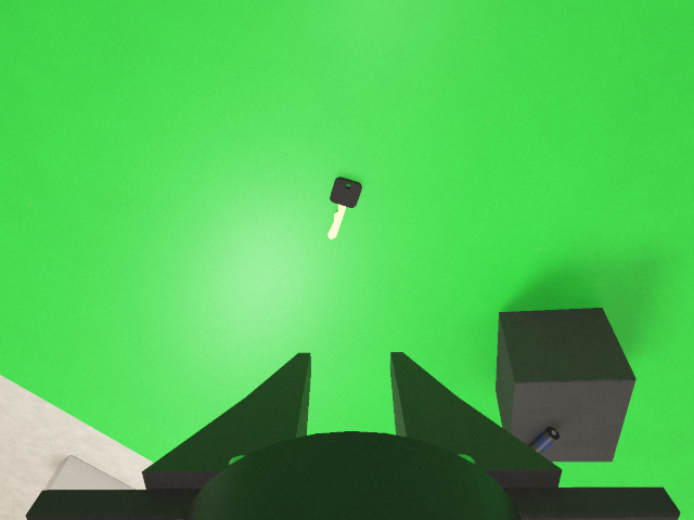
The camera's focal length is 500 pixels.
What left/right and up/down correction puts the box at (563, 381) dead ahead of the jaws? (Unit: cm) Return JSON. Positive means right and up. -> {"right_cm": 14.4, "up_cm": -13.6}
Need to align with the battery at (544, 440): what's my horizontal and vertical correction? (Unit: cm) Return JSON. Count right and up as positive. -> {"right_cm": 14.1, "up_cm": -19.0}
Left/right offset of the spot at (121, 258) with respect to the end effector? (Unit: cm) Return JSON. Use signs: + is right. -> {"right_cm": -18.1}
